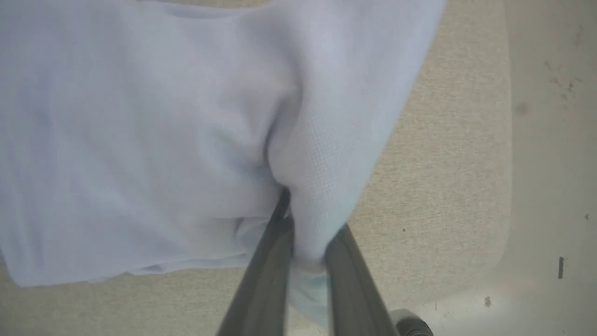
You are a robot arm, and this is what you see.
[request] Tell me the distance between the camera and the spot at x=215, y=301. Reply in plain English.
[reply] The depth is 7.1in.
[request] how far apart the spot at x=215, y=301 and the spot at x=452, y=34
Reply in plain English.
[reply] Roughly 12.4in in a straight line.
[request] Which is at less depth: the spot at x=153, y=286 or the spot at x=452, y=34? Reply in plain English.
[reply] It's the spot at x=153, y=286.
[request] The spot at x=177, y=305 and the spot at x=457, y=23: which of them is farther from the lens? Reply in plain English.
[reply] The spot at x=457, y=23 is farther.
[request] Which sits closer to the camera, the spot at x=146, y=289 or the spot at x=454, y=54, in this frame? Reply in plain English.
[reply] The spot at x=146, y=289 is in front.
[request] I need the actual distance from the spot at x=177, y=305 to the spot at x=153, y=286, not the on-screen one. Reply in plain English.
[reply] Best guess: 0.9in.
